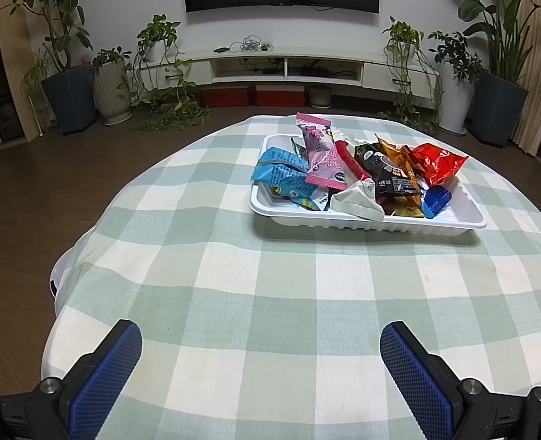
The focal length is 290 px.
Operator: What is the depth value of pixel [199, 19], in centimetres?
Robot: About 172.6 cm from the camera.
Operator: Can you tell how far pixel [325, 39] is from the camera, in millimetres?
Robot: Depth: 1806 mm.
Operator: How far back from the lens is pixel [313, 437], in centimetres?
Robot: The camera is 15.1 cm from pixel [313, 437].
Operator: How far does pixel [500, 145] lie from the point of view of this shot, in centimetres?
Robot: Its depth is about 172.0 cm.
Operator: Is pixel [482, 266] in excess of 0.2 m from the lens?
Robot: yes
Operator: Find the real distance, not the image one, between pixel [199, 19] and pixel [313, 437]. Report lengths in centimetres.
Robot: My estimate is 232.9 cm.
